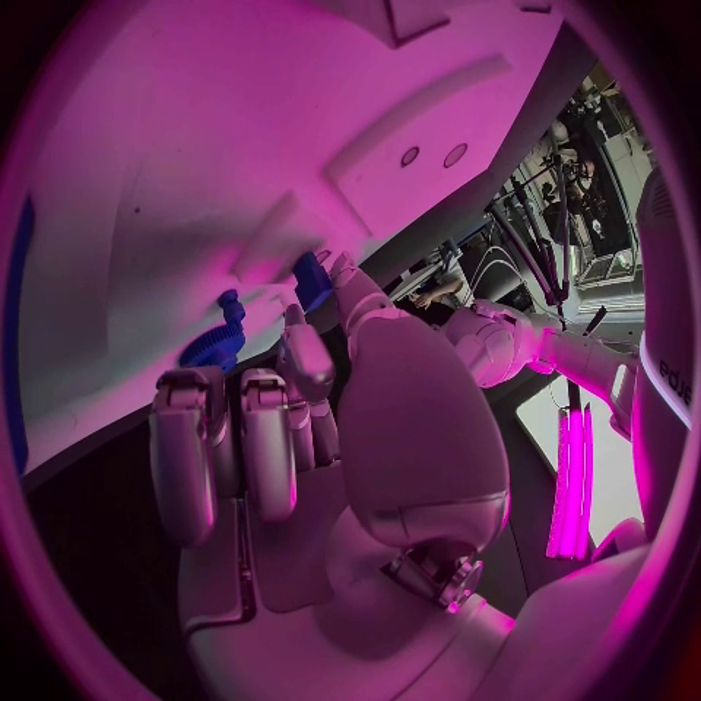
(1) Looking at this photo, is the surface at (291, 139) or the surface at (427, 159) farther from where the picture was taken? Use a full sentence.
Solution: Of the pair the surface at (291, 139) and the surface at (427, 159), the one farther out is the surface at (427, 159).
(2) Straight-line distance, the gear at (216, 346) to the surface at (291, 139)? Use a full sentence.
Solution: The direct distance between the gear at (216, 346) and the surface at (291, 139) works out to 5.0 inches.
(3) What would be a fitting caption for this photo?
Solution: A robot hand reaches toward blue parts on a pale surface under pink light.
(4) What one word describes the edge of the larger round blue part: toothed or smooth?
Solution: Toothed
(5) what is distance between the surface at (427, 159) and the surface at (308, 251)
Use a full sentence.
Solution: The estimated distance from the surface at (308, 251) to the surface at (427, 159) is 3.5 inches.
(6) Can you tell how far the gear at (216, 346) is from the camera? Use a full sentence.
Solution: Looking through the camera, the gear at (216, 346) is about 5.3 inches away.
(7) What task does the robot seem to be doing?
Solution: Handling or assembling blue gears
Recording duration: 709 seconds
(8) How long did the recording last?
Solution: The recording lasted 709 seconds.
